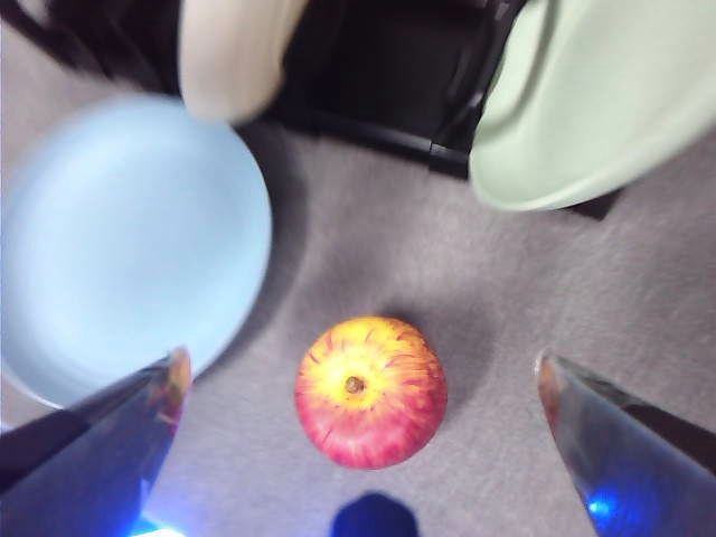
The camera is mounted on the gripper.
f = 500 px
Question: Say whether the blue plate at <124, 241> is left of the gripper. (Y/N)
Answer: Y.

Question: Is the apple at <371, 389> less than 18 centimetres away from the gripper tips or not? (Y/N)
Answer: Y.

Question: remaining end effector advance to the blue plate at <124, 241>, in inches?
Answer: 8.0 inches forward.

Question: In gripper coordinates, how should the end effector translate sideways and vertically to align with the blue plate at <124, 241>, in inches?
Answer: You'd move 6.3 inches left and 1.3 inches down.

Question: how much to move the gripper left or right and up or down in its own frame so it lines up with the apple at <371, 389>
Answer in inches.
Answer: It's 0.1 inches right and 2.3 inches down.

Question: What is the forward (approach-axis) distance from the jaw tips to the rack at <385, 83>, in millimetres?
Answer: Approx. 225 millimetres.

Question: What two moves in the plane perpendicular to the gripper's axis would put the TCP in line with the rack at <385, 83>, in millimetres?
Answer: Move 12 millimetres right and 65 millimetres up.

